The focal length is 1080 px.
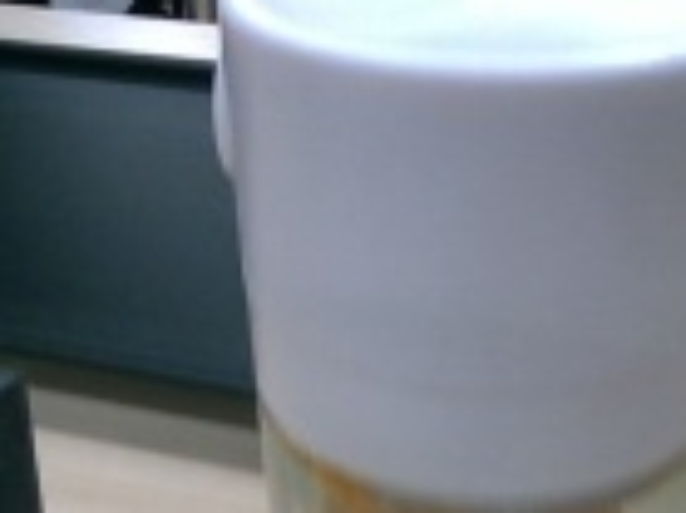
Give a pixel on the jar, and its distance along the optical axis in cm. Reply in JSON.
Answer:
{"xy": [520, 382], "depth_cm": 10.2}

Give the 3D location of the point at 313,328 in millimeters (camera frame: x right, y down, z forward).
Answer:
(-3, 7, 102)

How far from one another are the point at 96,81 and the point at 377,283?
305 mm

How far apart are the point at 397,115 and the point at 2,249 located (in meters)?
0.212

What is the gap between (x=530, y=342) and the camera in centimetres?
10.0

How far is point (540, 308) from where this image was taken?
0.323 ft

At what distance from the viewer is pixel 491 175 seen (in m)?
0.091

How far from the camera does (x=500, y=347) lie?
0.328 ft

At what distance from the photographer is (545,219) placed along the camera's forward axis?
94 mm

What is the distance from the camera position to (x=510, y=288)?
9.7cm

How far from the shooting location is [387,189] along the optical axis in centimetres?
9.2

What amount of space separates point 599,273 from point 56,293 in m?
0.187

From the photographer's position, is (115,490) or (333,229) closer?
(333,229)

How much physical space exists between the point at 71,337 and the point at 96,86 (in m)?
0.157

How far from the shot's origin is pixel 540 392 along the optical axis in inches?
4.07

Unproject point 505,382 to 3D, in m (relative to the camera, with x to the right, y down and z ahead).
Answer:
(0.016, 0.012, 0.102)
